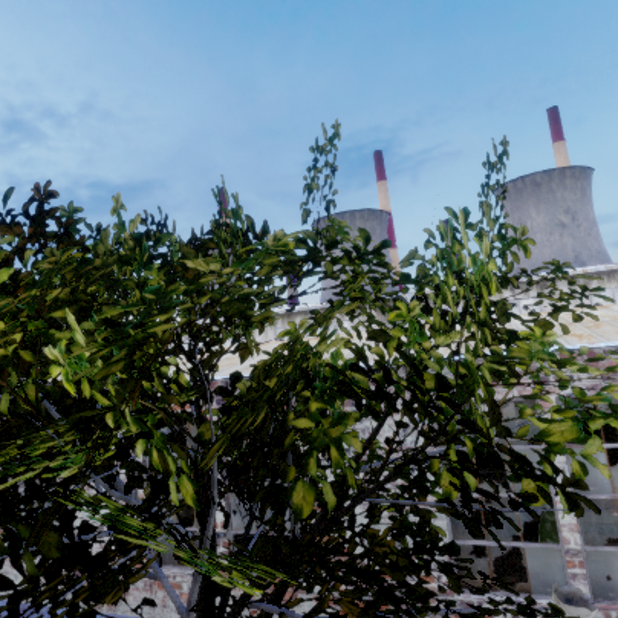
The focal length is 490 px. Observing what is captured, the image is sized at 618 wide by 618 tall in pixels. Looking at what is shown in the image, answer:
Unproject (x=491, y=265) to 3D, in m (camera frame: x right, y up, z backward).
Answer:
(0.81, 0.20, -2.23)

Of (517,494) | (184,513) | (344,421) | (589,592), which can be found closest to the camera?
(517,494)

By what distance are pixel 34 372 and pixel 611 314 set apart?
1178 cm

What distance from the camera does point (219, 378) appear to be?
33.0ft

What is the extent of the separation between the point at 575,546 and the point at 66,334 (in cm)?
835

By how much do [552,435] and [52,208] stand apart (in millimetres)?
3708

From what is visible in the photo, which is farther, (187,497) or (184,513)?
(184,513)

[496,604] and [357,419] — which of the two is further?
[357,419]

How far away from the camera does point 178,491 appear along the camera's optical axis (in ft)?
12.5

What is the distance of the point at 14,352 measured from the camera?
340 cm

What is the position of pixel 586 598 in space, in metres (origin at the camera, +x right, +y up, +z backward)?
(2.20, -2.30, -4.21)

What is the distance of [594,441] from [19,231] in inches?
149

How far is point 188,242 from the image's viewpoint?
18.4ft

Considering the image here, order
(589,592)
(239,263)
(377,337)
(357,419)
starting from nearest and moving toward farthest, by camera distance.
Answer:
(239,263) < (357,419) < (377,337) < (589,592)

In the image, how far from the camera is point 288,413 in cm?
357

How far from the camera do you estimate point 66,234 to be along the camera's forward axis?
3946 mm

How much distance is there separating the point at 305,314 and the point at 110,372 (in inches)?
1216

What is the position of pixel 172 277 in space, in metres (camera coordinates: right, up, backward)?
(-0.97, 0.23, -3.37)

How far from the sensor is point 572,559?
8.16 m

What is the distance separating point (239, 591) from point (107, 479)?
7158 mm

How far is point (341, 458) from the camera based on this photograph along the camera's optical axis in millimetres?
3176

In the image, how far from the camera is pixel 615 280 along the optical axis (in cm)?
2764

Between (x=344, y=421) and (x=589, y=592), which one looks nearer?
(x=344, y=421)
